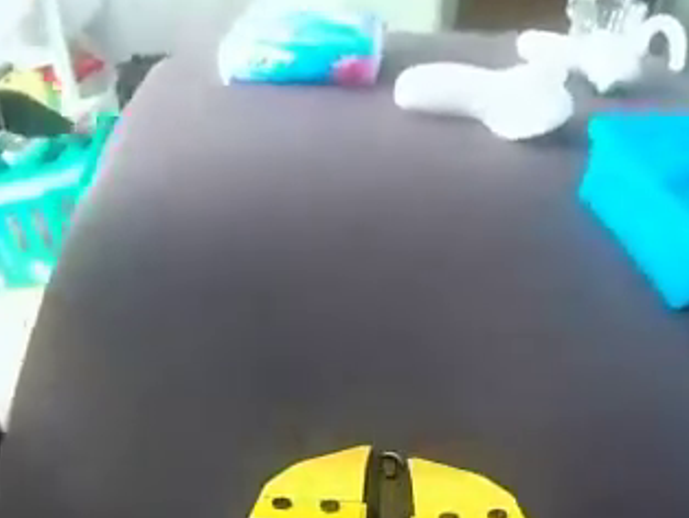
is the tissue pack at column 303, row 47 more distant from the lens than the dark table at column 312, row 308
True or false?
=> True
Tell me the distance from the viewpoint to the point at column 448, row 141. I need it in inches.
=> I'd estimate 12 inches.
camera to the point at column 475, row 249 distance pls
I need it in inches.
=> The point at column 475, row 249 sits about 10 inches away.
